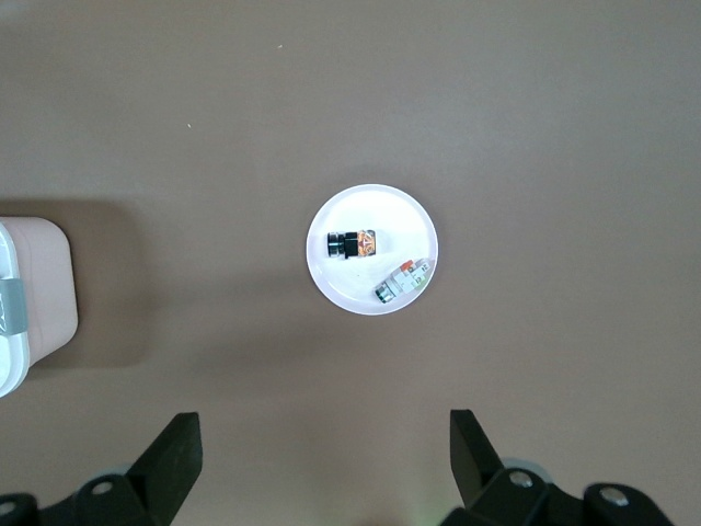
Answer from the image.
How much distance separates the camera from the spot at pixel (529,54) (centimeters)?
56.8

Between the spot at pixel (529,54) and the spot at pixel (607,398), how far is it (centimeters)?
51.2

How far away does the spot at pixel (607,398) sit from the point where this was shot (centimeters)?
63.5

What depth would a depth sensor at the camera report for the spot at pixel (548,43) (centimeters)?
56.5

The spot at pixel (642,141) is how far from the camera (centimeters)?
57.9

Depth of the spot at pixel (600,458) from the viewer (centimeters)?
65.0

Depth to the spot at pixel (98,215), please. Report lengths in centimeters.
62.2

